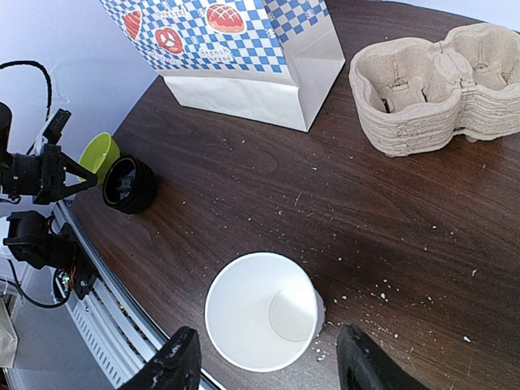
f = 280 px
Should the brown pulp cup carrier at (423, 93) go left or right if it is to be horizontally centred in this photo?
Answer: Left.
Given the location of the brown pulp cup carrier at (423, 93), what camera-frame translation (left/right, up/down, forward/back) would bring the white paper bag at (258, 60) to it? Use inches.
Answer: 7.0 in right, 1.6 in down and 1.5 in back.
